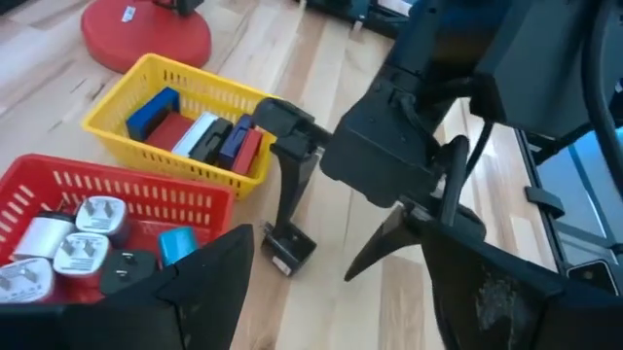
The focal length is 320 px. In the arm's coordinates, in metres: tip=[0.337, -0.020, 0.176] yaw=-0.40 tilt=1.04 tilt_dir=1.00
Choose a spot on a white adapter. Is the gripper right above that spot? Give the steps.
White adapter: pixel (102, 212)
Spot straight below the gripper: (263, 340)
Gap right in the image ≈ -0.135 m
Gap up in the image ≈ 0.072 m
Image right, in the arm's axes = (cos(yaw), sin(yaw)) = (cos(-0.40), sin(-0.40)) = (0.921, -0.389)
Image up, in the arm's axes = (-sin(yaw), cos(yaw)) = (0.389, 0.921)
Move = gap right × image right + gap up × image up = -0.135 × (0.921, -0.389) + 0.072 × (0.389, 0.921) = (-0.096, 0.119) m
Goal = tip + move = (0.337, -0.020) + (-0.096, 0.119) = (0.241, 0.099) m
Distance to move = √((-0.096)² + 0.119²) = 0.153 m
Lined up (within 0.02 m)? 0.153 ≥ 0.02, so no
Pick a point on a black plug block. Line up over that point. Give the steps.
Black plug block: pixel (130, 265)
Spot straight below the gripper: (263, 340)
Gap right in the image ≈ -0.102 m
Gap up in the image ≈ 0.033 m
Image right, in the arm's axes = (cos(yaw), sin(yaw)) = (cos(-0.40), sin(-0.40)) = (0.921, -0.389)
Image up, in the arm's axes = (-sin(yaw), cos(yaw)) = (0.389, 0.921)
Move = gap right × image right + gap up × image up = -0.102 × (0.921, -0.389) + 0.033 × (0.389, 0.921) = (-0.081, 0.070) m
Goal = tip + move = (0.337, -0.020) + (-0.081, 0.070) = (0.256, 0.050) m
Distance to move = √((-0.081)² + 0.070²) = 0.107 m
Lined up to begin with (within 0.02 m)? 0.107 ≥ 0.02, so no
